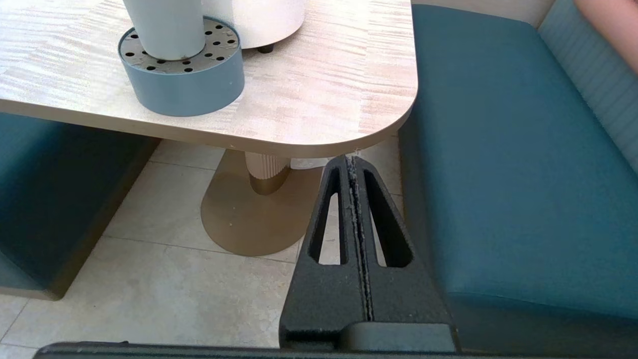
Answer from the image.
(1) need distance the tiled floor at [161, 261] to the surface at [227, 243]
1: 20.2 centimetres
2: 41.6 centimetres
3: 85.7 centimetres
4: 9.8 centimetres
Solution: 1
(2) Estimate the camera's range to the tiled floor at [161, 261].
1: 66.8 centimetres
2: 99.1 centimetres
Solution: 2
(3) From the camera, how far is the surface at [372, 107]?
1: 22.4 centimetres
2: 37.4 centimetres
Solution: 2
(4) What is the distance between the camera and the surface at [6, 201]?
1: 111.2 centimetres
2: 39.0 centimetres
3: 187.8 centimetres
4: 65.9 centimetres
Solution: 4
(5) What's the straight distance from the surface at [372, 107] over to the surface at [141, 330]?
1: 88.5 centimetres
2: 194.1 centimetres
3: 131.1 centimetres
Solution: 1
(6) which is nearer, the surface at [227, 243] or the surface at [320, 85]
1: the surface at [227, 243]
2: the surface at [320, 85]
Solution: 2
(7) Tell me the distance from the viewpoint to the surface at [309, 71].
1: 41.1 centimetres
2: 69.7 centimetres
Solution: 1
